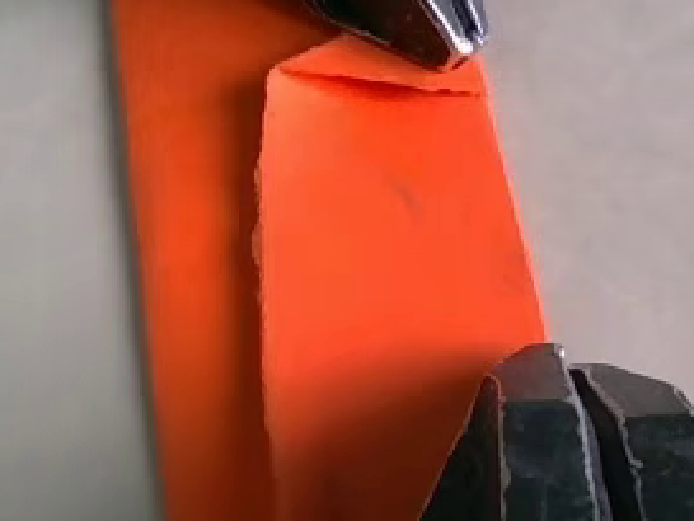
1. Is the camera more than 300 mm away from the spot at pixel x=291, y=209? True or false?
false
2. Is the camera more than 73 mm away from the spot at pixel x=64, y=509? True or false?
true
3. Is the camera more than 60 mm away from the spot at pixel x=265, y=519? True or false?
true
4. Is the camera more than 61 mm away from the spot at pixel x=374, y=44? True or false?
true
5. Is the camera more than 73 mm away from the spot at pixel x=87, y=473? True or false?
true
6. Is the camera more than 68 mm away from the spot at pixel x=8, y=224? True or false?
true
